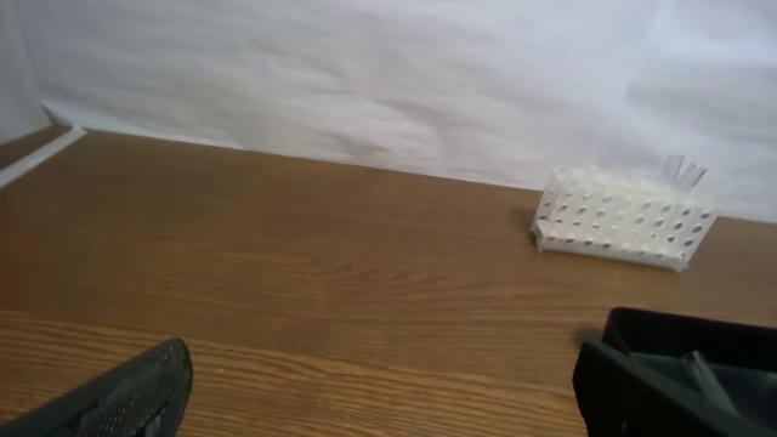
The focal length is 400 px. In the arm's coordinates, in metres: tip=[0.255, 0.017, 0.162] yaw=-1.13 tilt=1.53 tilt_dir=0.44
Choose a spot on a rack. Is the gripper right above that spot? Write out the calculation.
Rack: pixel (622, 217)
Going straight down, the gripper lands: below the picture
Error right in the picture: about 0.269 m
Error up in the picture: about 0.344 m
Picture right, in the arm's axes = (cos(yaw), sin(yaw)) = (cos(-1.13), sin(-1.13)) = (0.427, -0.904)
Picture up, in the arm's axes = (-sin(yaw), cos(yaw)) = (0.904, 0.427)
Move = error right * picture right + error up * picture up = 0.269 * (0.427, -0.904) + 0.344 * (0.904, 0.427) = (0.426, -0.096) m
Goal = tip + move = (0.255, 0.017) + (0.426, -0.096) = (0.681, -0.079) m
Distance to move = sqrt(0.426^2 + (-0.096)^2) = 0.437 m
Lined up (within 0.02 m)? 0.437 >= 0.02, so no
